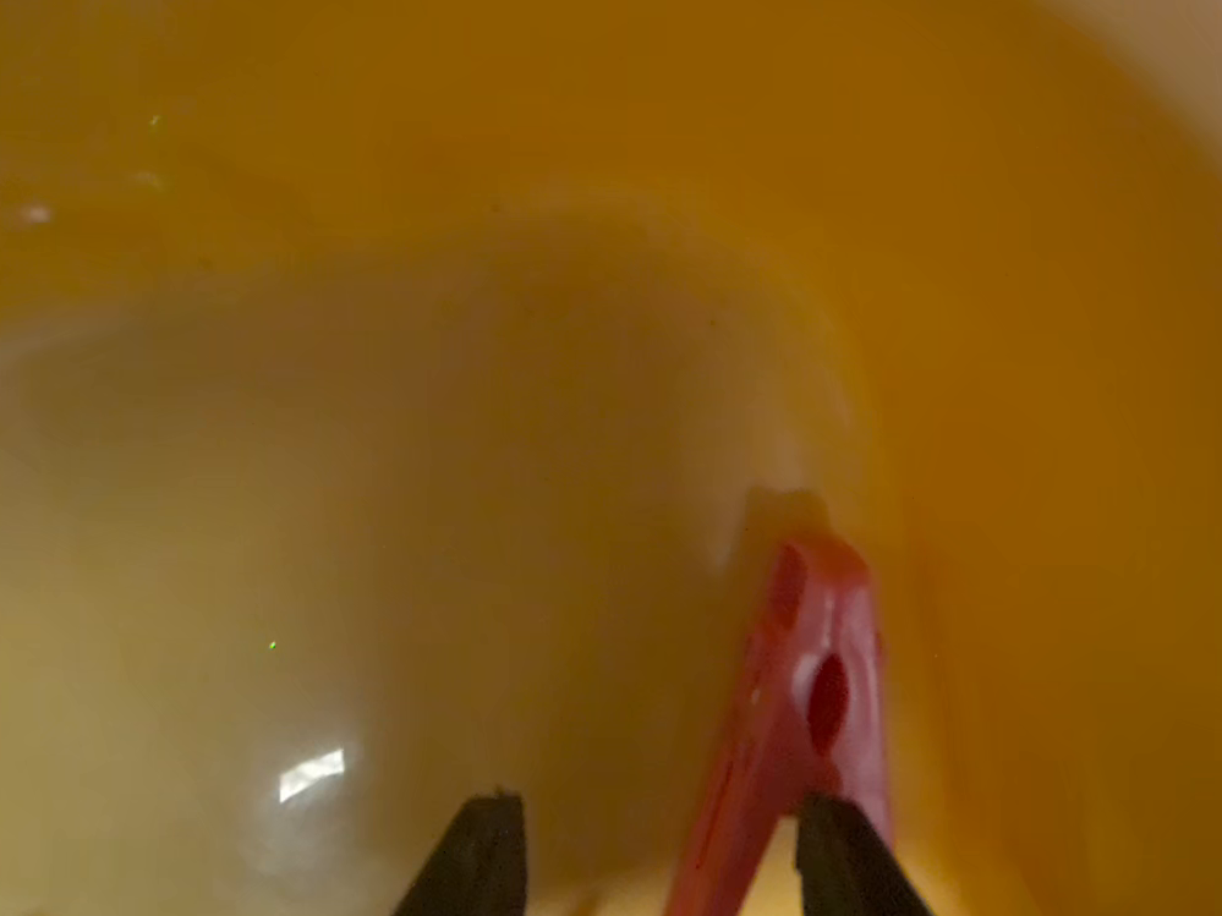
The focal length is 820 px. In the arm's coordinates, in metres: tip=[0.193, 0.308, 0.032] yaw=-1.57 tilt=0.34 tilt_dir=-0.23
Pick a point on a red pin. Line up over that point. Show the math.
Red pin: at (816, 668)
Spot straight below the gripper: (654, 789)
Gap right in the image ≈ 0.019 m
Gap up in the image ≈ 0.018 m
Image right, in the arm's axes = (cos(yaw), sin(yaw)) = (cos(-1.57), sin(-1.57)) = (0.001, -1.000)
Image up, in the arm's axes = (-sin(yaw), cos(yaw)) = (1.000, 0.001)
Move = gap right × image right + gap up × image up = 0.019 × (0.001, -1.000) + 0.018 × (1.000, 0.001) = (0.018, -0.019) m
Target = tip + move = (0.193, 0.308) + (0.018, -0.019) = (0.211, 0.289) m
Length of the move = √(0.018² + (-0.019)²) = 0.026 m
Already lined up (within 0.02 m)? 0.026 ≥ 0.02, so no
